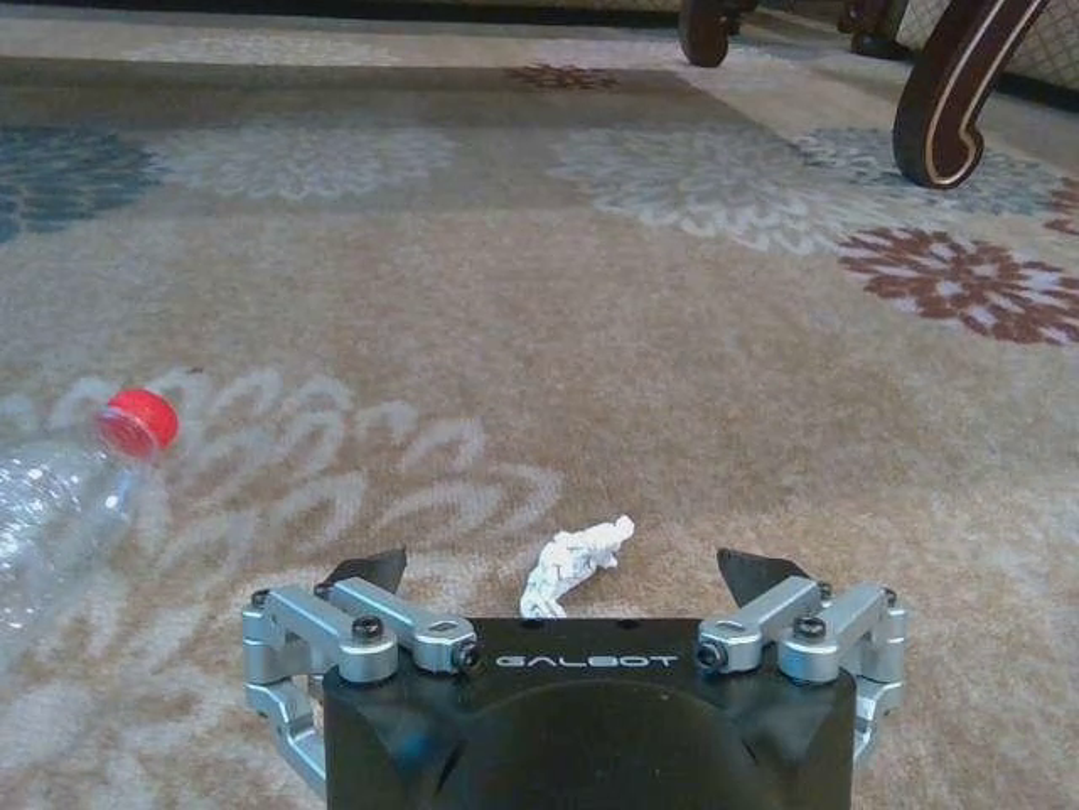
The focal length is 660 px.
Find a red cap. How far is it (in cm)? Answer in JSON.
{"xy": [144, 405], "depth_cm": 30.4}
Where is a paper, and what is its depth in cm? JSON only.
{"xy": [575, 556], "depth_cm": 28.6}
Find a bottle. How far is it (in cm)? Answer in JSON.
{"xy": [69, 481], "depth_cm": 26.6}
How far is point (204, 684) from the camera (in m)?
0.245
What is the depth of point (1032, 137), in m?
0.983
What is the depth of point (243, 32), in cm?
134.0
